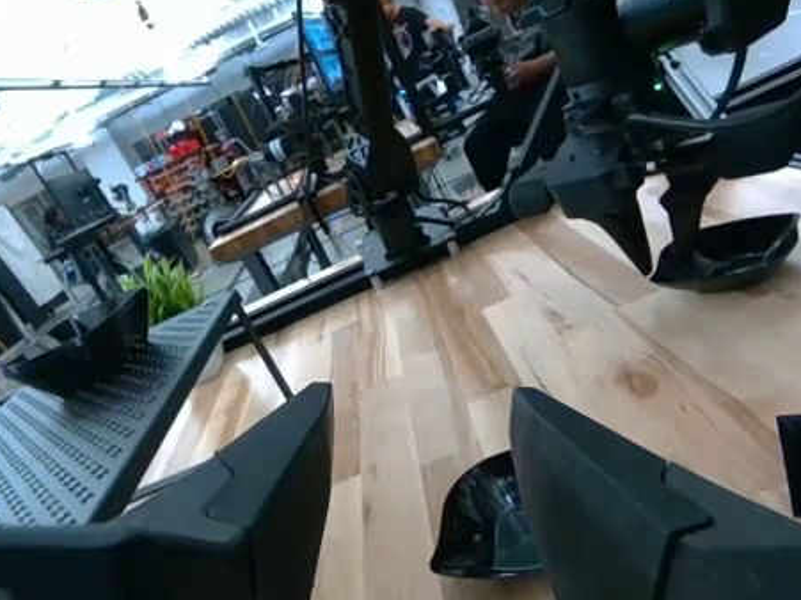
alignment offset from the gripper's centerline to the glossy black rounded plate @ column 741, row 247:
right: 255mm, then down: 41mm
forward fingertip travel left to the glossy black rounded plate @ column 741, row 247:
317mm
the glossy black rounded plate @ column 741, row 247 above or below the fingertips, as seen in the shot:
above
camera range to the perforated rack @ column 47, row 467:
327mm
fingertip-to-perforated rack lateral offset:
left: 202mm
